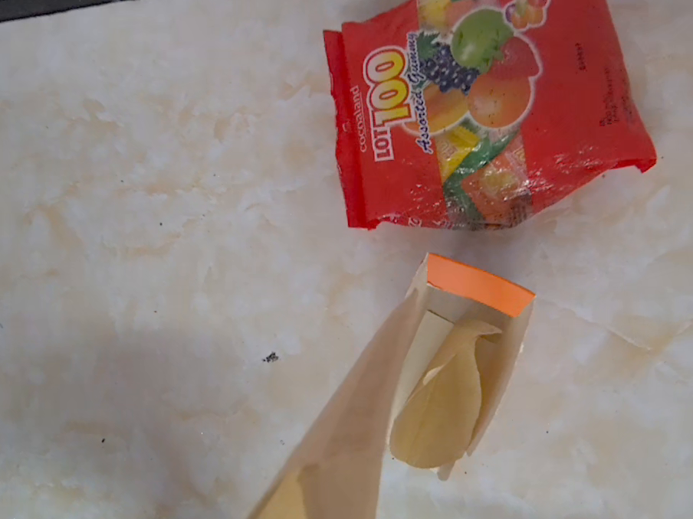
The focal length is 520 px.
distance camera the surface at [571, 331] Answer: The surface at [571, 331] sits about 33.3 cm away.
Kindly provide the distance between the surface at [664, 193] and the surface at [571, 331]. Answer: ~9.9 cm
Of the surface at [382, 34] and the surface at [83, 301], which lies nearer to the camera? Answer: That would be the surface at [382, 34].
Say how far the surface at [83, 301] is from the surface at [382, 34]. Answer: Close to 32.0 cm.
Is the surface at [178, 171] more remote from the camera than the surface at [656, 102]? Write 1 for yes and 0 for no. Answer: 1
